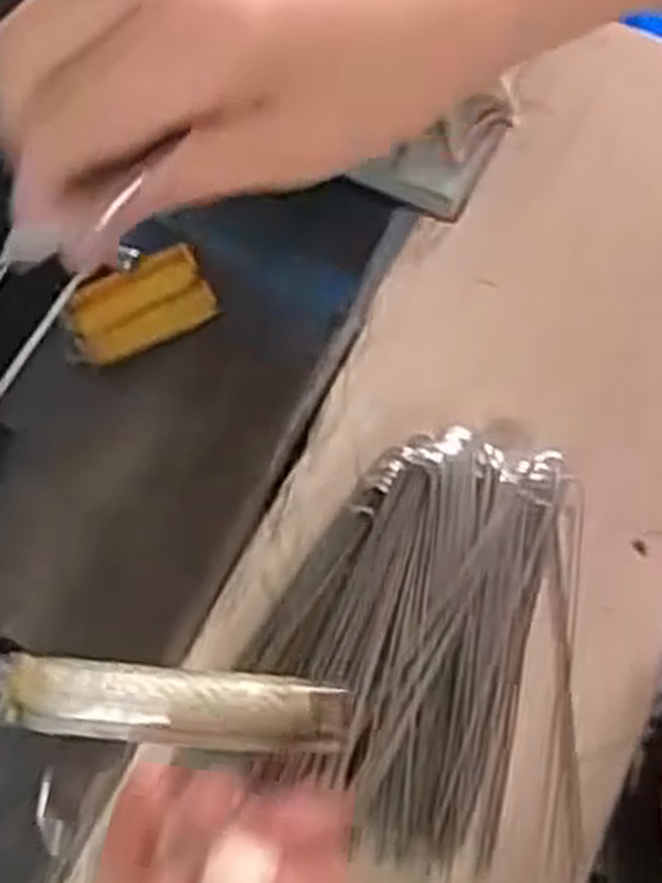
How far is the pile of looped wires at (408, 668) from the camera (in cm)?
39.8
